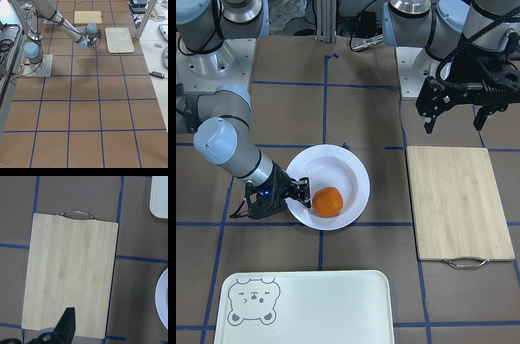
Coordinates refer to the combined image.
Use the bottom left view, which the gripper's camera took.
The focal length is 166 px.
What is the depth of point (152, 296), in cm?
48.5
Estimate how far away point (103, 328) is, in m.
0.478
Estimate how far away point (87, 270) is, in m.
0.472
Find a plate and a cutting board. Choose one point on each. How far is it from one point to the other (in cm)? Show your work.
Plate: pixel (167, 297), depth ≈ 46.4 cm
Cutting board: pixel (71, 276), depth ≈ 47.3 cm
Gap across the image ≈ 27.8 cm
Depth gap = 47.3 - 46.4 = 0.9 cm
Straight-line distance = √(gap across the image² + depth gap²) = √(27.8² + 0.9²) = 27.8 cm
